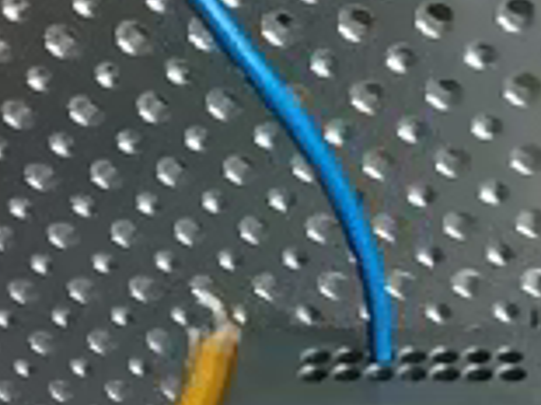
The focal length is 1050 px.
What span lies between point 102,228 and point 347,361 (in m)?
0.209

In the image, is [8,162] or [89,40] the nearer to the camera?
[89,40]

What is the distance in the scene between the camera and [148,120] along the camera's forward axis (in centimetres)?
29.6

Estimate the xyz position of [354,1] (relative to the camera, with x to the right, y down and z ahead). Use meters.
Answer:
(0.021, -0.050, 0.262)

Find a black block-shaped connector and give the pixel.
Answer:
[413,385]

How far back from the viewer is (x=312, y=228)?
303 mm

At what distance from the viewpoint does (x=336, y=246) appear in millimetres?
303

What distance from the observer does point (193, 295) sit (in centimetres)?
32.5

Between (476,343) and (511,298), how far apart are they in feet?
0.605

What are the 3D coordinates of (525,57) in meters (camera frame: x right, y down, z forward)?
(0.064, -0.036, 0.258)

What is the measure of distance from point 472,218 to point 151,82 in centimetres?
9.5

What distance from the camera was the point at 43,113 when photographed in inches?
11.93

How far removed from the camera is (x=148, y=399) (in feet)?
1.157

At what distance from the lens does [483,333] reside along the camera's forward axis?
12.1 cm

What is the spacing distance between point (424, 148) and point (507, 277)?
47 mm

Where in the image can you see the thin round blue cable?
(249, 61)

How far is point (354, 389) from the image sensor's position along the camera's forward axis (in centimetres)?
11.2

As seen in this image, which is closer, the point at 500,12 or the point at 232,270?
the point at 500,12

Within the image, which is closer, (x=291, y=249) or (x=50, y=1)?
(x=50, y=1)
